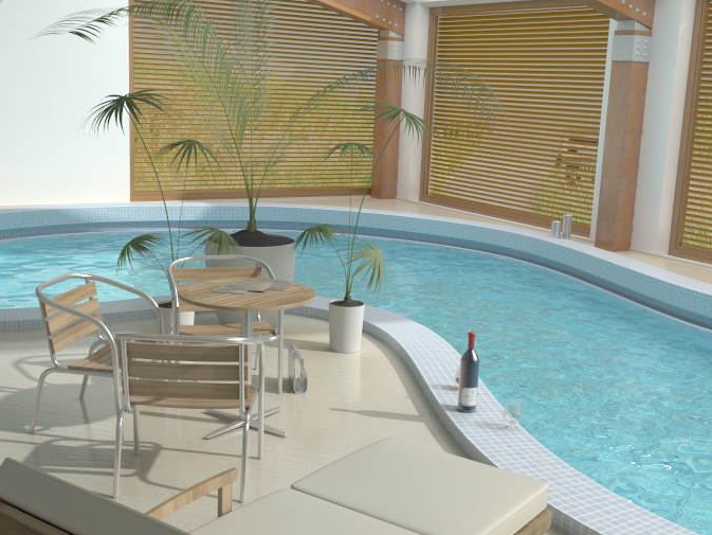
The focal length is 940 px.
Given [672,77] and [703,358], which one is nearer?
[703,358]

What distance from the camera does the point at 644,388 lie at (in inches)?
263

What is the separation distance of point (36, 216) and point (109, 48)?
259 centimetres

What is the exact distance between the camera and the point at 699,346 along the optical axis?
7885 millimetres

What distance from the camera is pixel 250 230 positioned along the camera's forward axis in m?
6.82

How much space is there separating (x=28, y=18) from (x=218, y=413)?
8.82m

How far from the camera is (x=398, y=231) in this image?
42.2 feet

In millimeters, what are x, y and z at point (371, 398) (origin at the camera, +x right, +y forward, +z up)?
(93, 5450, -764)

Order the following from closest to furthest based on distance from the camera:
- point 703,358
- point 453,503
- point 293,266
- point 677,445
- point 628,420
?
point 453,503, point 677,445, point 628,420, point 293,266, point 703,358

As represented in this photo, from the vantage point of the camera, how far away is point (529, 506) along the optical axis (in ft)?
10.4

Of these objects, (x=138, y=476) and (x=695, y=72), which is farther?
(x=695, y=72)

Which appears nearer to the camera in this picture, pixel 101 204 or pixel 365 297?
pixel 365 297

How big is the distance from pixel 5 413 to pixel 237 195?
31.1ft

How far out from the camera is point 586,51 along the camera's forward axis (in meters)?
12.2

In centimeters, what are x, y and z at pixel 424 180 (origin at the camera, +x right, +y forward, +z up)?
(110, 1497, 138)

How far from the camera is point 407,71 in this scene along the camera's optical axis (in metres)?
14.8

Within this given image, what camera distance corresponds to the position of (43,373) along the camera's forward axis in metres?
4.66

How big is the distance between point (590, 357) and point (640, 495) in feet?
8.63

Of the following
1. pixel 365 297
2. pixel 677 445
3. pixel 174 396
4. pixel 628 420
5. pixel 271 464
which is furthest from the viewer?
pixel 365 297

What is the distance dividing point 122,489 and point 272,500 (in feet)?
4.27

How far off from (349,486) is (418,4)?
1224 cm

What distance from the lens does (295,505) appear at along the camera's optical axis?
3.04m

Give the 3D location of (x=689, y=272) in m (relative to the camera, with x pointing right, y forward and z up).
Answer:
(3.54, 9.86, -0.06)
